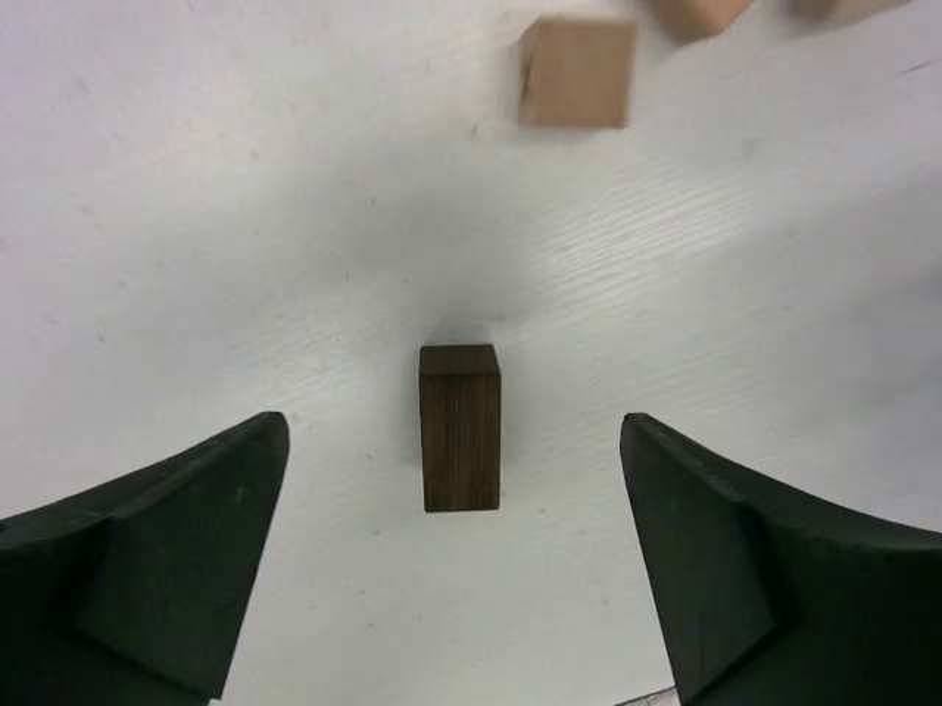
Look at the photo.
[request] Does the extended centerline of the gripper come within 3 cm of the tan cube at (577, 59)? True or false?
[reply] false
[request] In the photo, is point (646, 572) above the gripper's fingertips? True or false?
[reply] false
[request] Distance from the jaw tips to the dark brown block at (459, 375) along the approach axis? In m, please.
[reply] 0.054 m
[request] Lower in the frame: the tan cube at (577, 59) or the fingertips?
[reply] the fingertips
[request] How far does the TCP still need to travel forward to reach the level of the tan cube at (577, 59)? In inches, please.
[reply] 3.8 in
